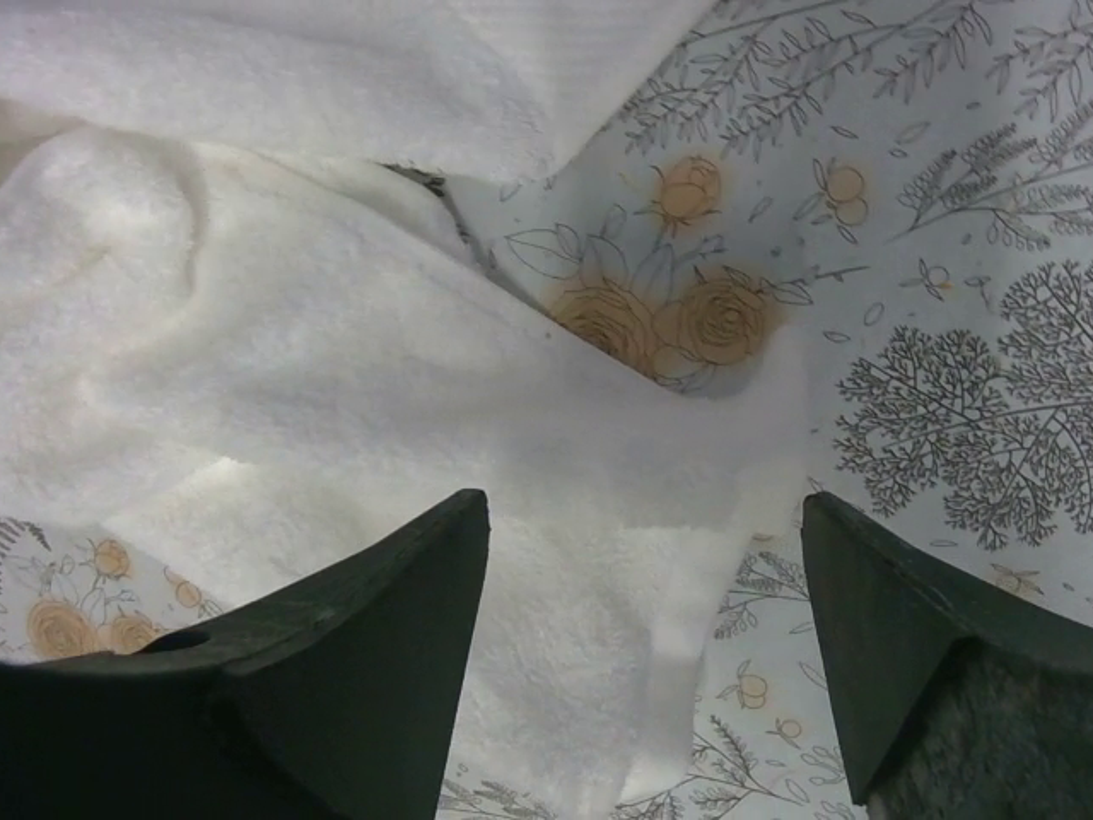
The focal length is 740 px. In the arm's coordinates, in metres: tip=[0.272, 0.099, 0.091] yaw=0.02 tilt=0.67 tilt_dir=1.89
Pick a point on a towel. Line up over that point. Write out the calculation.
Towel: at (231, 363)
Where the gripper would land: (707, 412)
Offset right in the image ≈ -0.148 m
Offset up in the image ≈ 0.015 m
Image right, in the arm's axes = (cos(yaw), sin(yaw)) = (cos(0.02), sin(0.02)) = (1.000, 0.020)
Image up, in the arm's axes = (-sin(yaw), cos(yaw)) = (-0.020, 1.000)
Move = offset right × image right + offset up × image up = -0.148 × (1.000, 0.020) + 0.015 × (-0.020, 1.000) = (-0.148, 0.012) m
Target = tip + move = (0.272, 0.099) + (-0.148, 0.012) = (0.124, 0.111) m
Length of the move = √((-0.148)² + 0.012²) = 0.148 m
Lined up already (within 0.02 m)? 0.148 ≥ 0.02, so no
